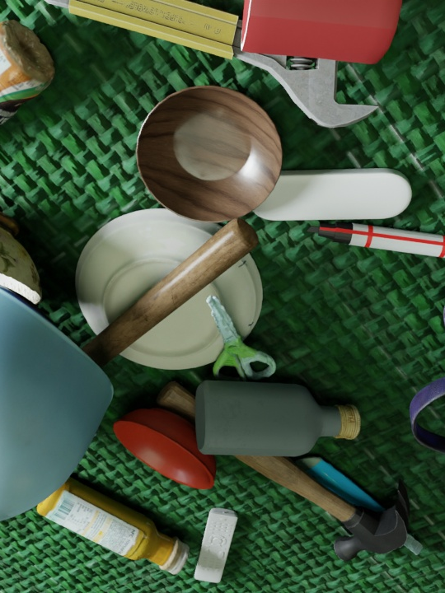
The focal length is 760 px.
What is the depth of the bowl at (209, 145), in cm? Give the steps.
Edges: (135, 153), (282, 153)
Real size across the line of sight ≈ 12.2 cm
Size in pixels = 282 - 135 = 147 px
Depth = focal length · real size / size in pixels = 760 · 12.2 / 147 = 63.1 cm
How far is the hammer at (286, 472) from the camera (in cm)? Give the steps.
Edges: (157, 401), (409, 512)
Real size across the line of sight ≈ 29.4 cm
Size in pixels = √((409 - 157)² + (512 - 401)²) = 275 px
Depth = focal length · real size / size in pixels = 760 · 29.4 / 275 = 81.3 cm
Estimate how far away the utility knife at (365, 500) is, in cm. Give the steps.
Edges: (304, 457), (423, 549)
Real size across the line of sight ≈ 16.8 cm
Size in pixels = √((423 - 304)² + (549 - 457)²) = 150 px
Depth = focal length · real size / size in pixels = 760 · 16.8 / 150 = 85.1 cm
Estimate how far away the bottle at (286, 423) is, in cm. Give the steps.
Edges: (194, 417), (359, 423)
Real size across the line of sight ≈ 16.5 cm
Size in pixels = √((359 - 194)² + (423 - 417)²) = 165 px
Depth = focal length · real size / size in pixels = 760 · 16.5 / 165 = 76.0 cm
